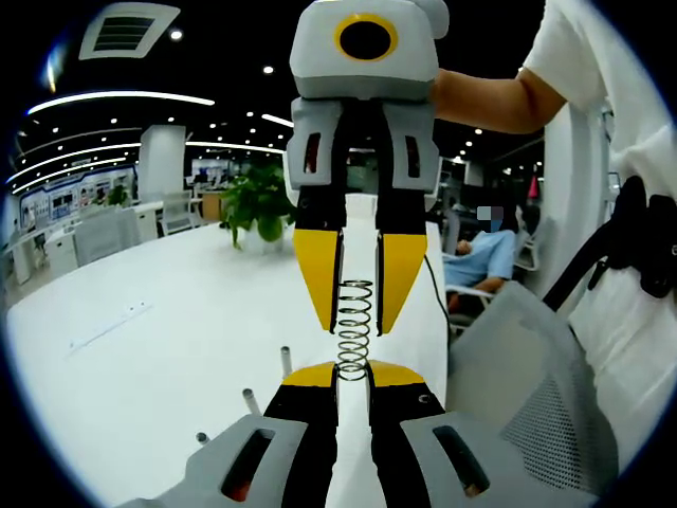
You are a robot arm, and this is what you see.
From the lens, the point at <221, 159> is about 499.6 centimetres away.
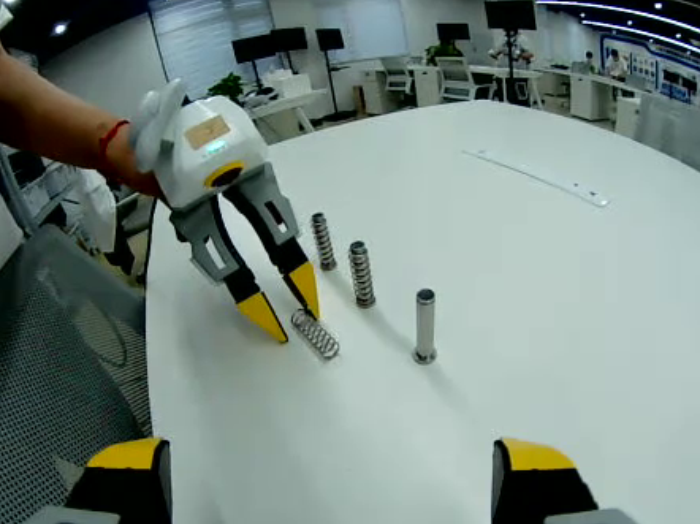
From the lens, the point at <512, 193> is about 42.9 centimetres away.
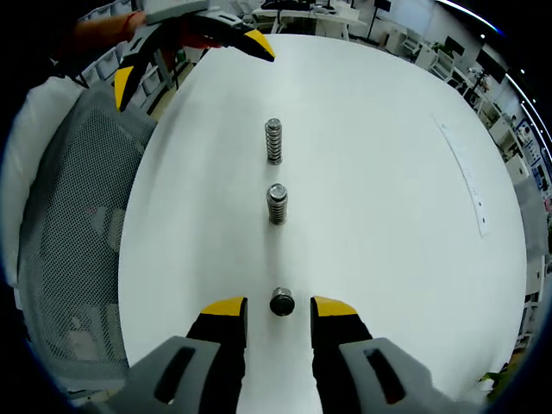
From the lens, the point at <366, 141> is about 22.0 centimetres away.
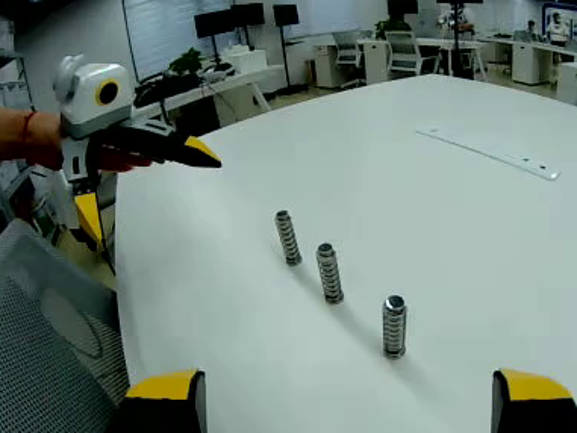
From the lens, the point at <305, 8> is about 441.2 centimetres away.
